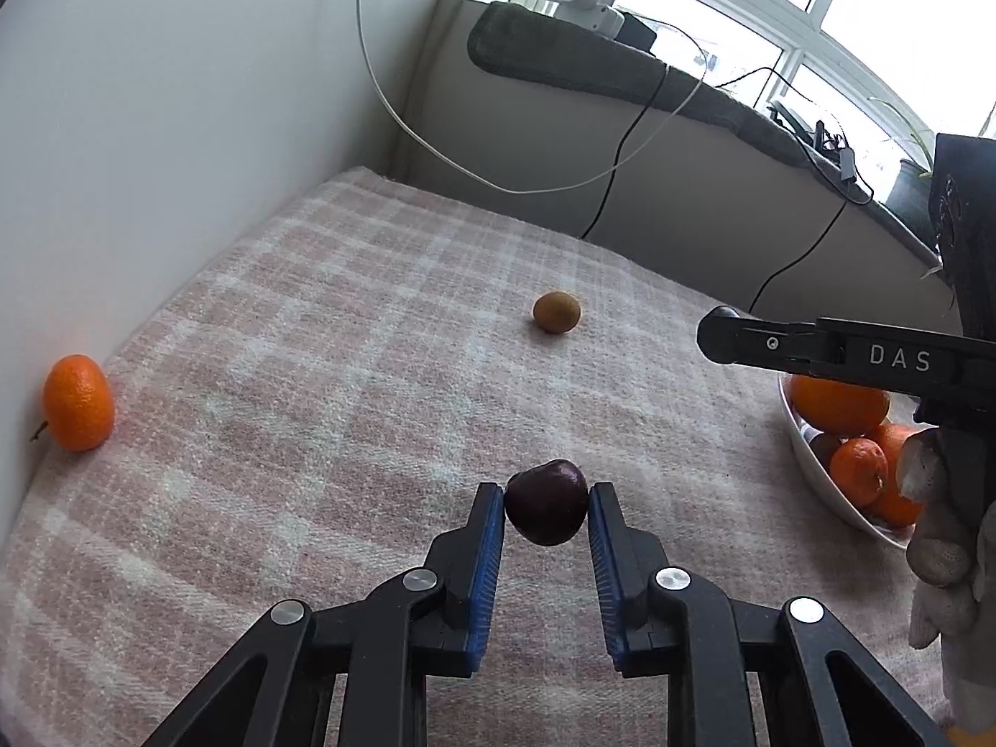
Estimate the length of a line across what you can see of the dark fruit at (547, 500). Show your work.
Actual span ~ 2.2 cm
Opposite edges: (535, 467), (562, 543)
Span in pixels = sqrt((562 - 535)**2 + (543 - 467)**2) = 81 px
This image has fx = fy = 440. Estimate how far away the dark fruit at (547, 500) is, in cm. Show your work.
Distance = focal length * actual span / span in pixels = 440 * 2.2 / 81 = 12.0 cm
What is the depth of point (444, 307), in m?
0.245
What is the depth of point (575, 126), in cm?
42.3
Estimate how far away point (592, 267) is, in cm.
34.5
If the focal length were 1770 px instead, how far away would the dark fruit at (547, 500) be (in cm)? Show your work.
Distance = focal length * actual span / span in pixels = 1770 * 2.2 / 81 = 48.1 cm
